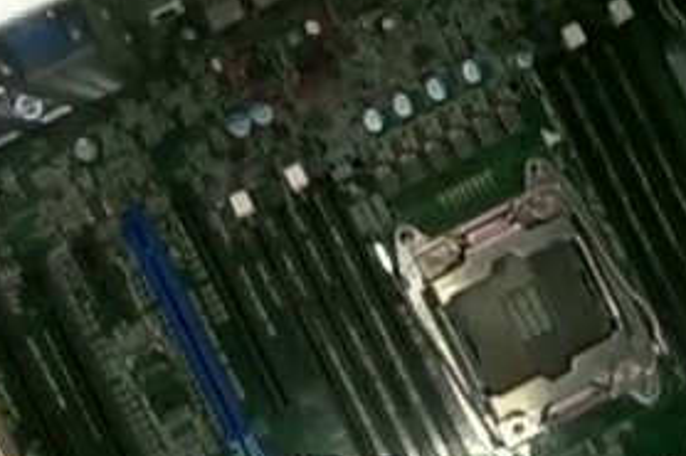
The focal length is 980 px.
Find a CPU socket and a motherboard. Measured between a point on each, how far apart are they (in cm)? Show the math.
CPU socket: at (536, 321), depth ≈ 36.6 cm
Motherboard: at (398, 205), depth ≈ 36.7 cm
Difference in the image plane ≈ 6.8 cm
Depth difference = 36.7 - 36.6 = 0.1 cm
Straight-line distance = √(difference in the image plane² + depth difference²) = √(6.8² + 0.1²) = 6.8 cm
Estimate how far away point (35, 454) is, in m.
0.354
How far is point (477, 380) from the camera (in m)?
0.364
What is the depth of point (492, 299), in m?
0.365
